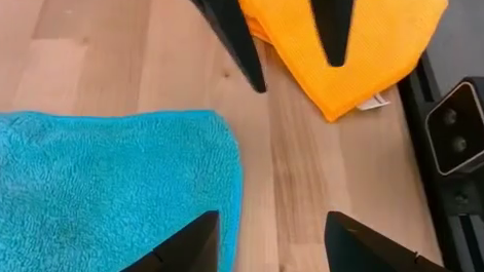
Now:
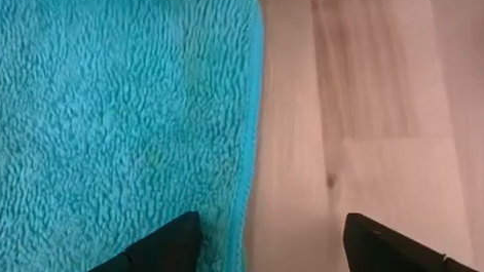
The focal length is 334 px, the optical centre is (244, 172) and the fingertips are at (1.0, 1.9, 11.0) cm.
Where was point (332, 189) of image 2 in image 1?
out of view
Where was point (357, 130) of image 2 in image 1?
[298, 237]
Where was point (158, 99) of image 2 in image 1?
[178, 216]
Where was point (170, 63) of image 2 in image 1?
[185, 194]
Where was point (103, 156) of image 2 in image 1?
[142, 251]
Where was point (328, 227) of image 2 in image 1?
out of view
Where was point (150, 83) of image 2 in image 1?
[173, 206]
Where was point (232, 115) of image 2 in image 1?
[222, 227]
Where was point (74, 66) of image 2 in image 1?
[126, 194]
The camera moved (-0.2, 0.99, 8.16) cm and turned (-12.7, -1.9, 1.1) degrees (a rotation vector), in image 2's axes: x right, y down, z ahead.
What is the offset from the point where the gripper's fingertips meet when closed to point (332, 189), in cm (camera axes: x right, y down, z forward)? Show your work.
In image 1: out of view, so can't triangulate
Depth ≈ 12.0 cm
Right of the camera = (x - centre x) * depth / focal length = (332 - 244) * 12.0 / 334 = 3.2 cm
Down from the camera = (y - centre y) * depth / focal length = (189 - 172) * 12.0 / 334 = 0.6 cm
From the fingertips = (right, down, depth) - fingertips = (3.2, 0.6, 12.0) - (1.0, 1.9, 11.0) = (2.2, -1.3, 1.0) cm
Between the fingers? maybe
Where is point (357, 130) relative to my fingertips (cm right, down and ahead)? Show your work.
In image 1: (298, 237)
Lens distortion: small
With the camera's turn undone = (298, 237) rotated by (12.7, 1.9, -1.1) degrees = (309, 161)
Shift in x = 309 - 357 = -48 px
Pixels from centre = 309 - 244 = 65 px
Depth = (focal length * move right - pixels from centre * move ahead) / shift = (334 * (-0.2) - 65 * 8.16) / (-48) = (-66.8 - 530.4) / (-48) = -597.2 / (-48) = 12.4 cm
Right of the camera = (x - centre x) * depth / focal length = (357 - 244) * 12.4 / 334 = 4.2 cm
Down from the camera = (y - centre y) * depth / focal length = (130 - 172) * 12.4 / 334 = -1.6 cm
From the fingertips = (right, down, depth) - fingertips = (4.2, -1.6, 12.4) - (1.0, 1.9, 11.0) = (3.2, -3.5, 1.4) cm
Between the fingers? no
